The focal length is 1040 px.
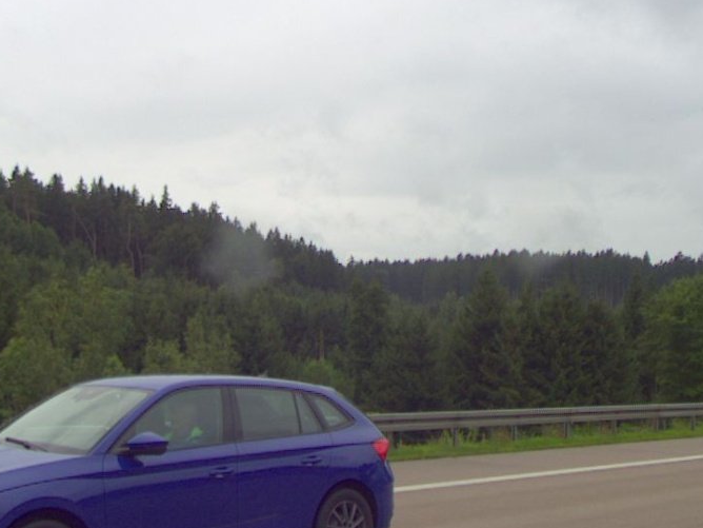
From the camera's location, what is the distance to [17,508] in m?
6.16

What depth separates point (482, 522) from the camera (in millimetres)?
10308

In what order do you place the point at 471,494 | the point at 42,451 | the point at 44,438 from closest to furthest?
the point at 42,451, the point at 44,438, the point at 471,494

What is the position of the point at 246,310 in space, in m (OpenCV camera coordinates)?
(-7.99, 3.29, 78.24)

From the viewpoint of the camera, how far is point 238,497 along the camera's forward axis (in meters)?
7.04

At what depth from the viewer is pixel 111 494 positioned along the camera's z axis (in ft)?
20.5

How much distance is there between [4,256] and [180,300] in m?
13.5

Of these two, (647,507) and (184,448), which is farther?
(647,507)

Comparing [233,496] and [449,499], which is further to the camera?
[449,499]

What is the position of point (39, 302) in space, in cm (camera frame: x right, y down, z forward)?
(-1221, 141, 3978)

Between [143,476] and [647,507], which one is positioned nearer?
[143,476]

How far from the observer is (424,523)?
10.2 m

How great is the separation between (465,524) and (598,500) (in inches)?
107

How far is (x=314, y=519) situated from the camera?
755cm

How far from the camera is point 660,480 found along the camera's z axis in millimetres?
14651

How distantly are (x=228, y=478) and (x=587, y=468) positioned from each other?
33.9ft

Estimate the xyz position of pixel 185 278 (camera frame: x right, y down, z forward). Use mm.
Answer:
(-11356, 957, 70301)

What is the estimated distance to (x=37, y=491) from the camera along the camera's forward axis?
6186mm

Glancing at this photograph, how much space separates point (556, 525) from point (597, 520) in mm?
515

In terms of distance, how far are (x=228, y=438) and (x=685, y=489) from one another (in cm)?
828

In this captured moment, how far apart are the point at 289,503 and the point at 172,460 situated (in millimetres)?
1092

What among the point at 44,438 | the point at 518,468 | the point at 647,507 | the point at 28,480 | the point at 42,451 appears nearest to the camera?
the point at 28,480

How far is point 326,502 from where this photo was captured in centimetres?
769
